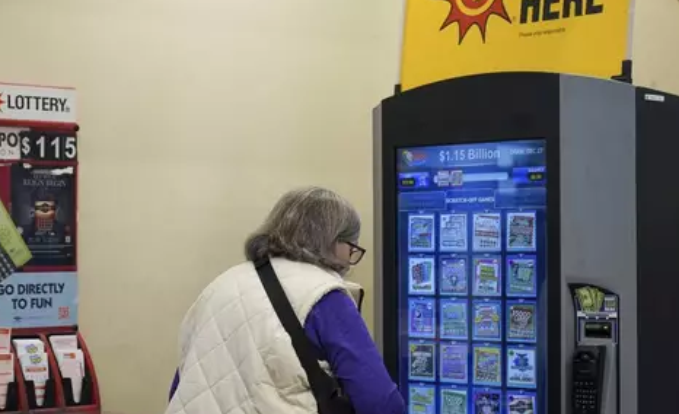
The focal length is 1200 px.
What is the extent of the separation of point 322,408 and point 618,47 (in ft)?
4.81

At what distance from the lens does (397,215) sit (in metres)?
3.72

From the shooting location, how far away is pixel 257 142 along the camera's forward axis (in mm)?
5057

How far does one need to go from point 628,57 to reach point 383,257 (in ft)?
3.12

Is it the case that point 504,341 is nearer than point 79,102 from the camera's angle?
Yes

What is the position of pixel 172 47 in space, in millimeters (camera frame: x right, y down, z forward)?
(-675, -645, 4848)

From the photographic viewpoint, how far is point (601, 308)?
333cm

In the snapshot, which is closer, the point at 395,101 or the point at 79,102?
the point at 395,101

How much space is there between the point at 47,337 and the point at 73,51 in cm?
110

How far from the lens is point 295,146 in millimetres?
5159

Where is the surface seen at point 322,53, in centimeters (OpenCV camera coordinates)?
(-7, -67, 523)

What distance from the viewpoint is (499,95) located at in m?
3.47

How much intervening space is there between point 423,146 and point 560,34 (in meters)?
0.62

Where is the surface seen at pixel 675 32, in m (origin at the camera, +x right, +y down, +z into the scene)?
(1.24, -0.64, 4.48)

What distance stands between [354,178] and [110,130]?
3.87 feet

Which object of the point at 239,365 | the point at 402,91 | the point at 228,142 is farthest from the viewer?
the point at 228,142

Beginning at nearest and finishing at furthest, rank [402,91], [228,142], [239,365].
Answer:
[239,365] < [402,91] < [228,142]

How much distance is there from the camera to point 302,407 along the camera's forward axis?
10.2 ft

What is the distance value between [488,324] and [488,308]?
0.05 meters

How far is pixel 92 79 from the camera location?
15.2ft

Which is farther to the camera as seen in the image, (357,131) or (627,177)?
(357,131)

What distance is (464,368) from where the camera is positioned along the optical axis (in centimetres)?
358

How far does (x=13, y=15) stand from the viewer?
14.6 feet
